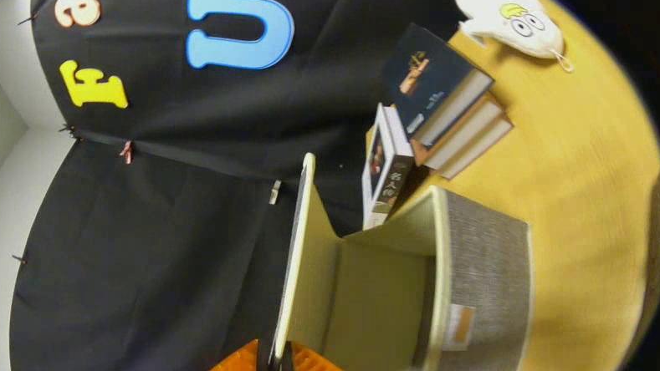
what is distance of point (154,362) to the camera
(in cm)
about 63.8 cm
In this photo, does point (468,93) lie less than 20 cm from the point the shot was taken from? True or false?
false
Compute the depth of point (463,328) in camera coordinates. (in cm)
about 15.5 cm
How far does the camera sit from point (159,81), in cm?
about 77.8 cm
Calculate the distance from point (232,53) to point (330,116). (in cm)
about 39.3 cm
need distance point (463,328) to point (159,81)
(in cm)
about 107.6 cm
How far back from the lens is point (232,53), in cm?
about 70.1 cm
